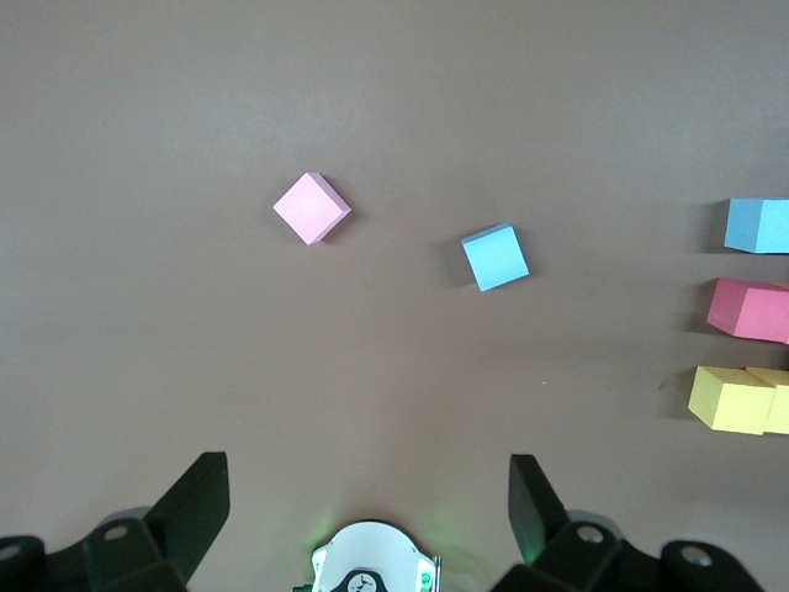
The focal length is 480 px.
Prompt: Which way would you flick the pink block at <311, 206>, left or right from the camera's view, to shrink its gap to the yellow block at <730, 400>?
Response: right

Prompt: If a cloth is pulled across the picture starting from the left edge, which gets covered first: the pink block at <311, 206> or the blue block at <494, 253>?
Response: the pink block

Prompt: From the camera's view, is it untrue that the blue block at <494, 253> is not to the right of the yellow block at <730, 400>?
Response: no

